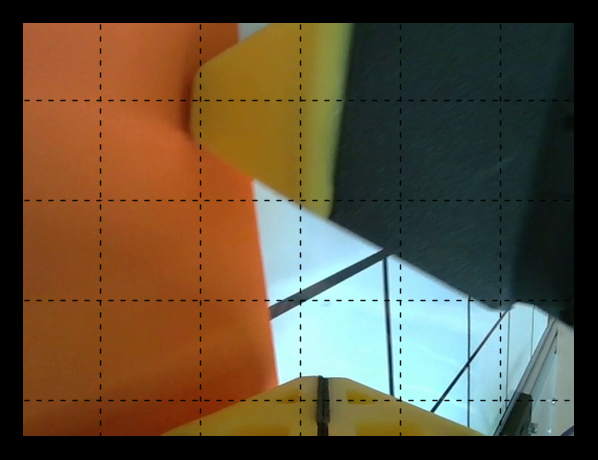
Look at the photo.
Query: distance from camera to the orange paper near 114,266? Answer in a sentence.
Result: The orange paper near 114,266 sits about 8.1 cm away.
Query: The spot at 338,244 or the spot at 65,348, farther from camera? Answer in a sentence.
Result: That's the spot at 338,244.
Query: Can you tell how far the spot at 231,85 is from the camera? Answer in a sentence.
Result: Its depth is about 7.9 cm.
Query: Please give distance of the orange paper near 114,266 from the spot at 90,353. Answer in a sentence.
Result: I get 1.7 cm.
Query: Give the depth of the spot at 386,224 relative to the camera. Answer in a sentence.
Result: The depth is 6.4 cm.
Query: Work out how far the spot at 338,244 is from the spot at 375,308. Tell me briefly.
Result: roughly 3.8 cm
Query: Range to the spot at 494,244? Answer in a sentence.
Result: The camera is 6.2 cm from the spot at 494,244.
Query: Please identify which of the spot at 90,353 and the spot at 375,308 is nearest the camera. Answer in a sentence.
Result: The closer one is the spot at 90,353.
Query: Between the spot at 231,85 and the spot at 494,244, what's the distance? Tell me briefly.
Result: About 5.5 cm.
